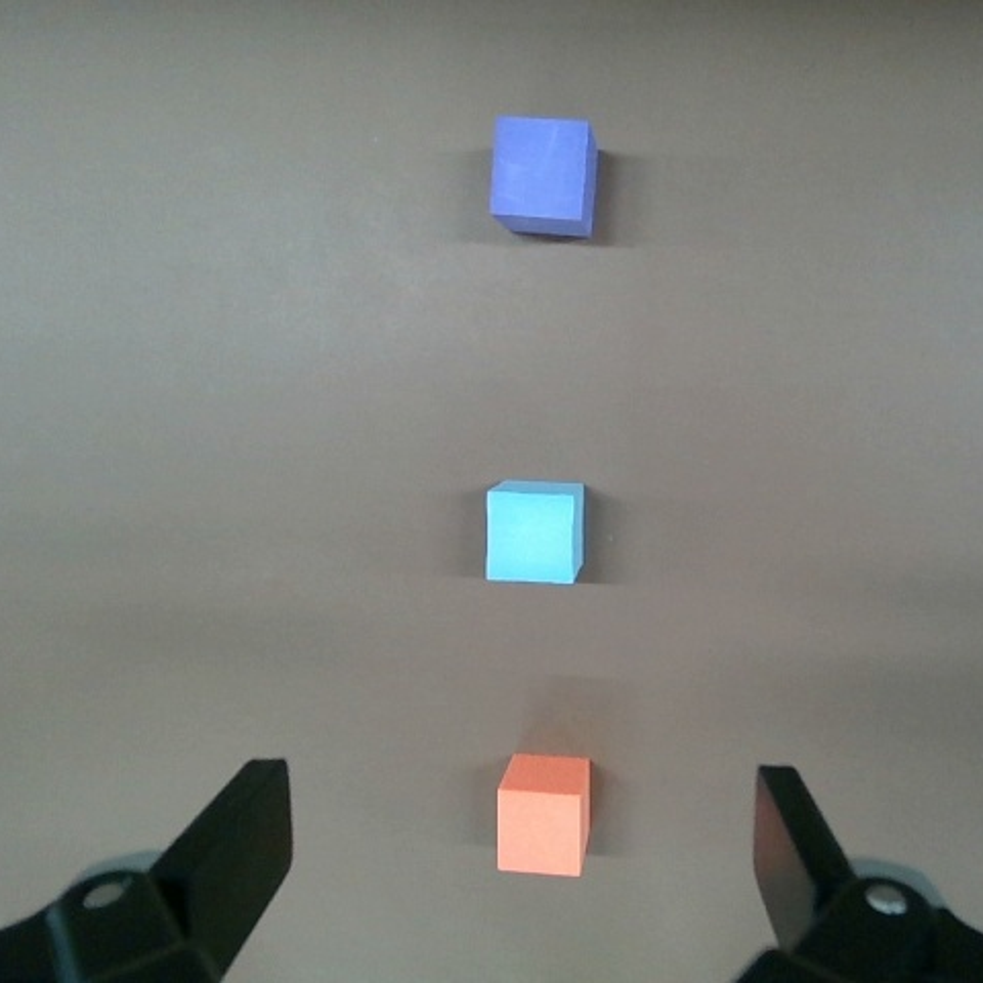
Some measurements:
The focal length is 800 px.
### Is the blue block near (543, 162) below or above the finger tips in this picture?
Above

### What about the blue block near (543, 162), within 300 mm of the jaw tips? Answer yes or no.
No

